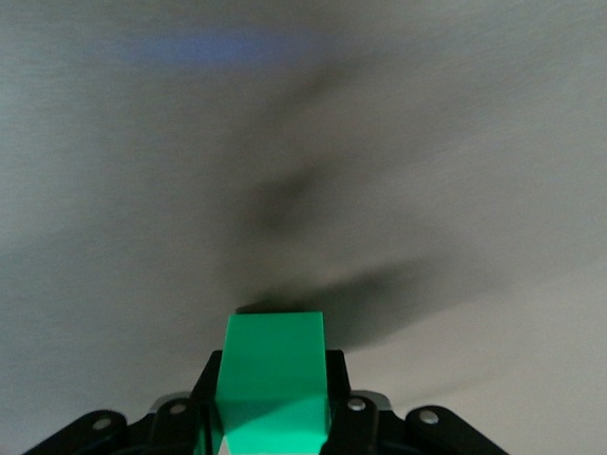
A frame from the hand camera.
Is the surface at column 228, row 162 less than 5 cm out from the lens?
No
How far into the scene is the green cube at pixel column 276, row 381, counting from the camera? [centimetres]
I'd estimate 12.7 cm.
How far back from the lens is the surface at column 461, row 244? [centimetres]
About 14.4 cm.
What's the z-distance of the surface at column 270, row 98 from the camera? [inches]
Its depth is about 4.4 in.
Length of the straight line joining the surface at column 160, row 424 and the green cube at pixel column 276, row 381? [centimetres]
About 3.5 cm apart.
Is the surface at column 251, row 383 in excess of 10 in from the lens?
No
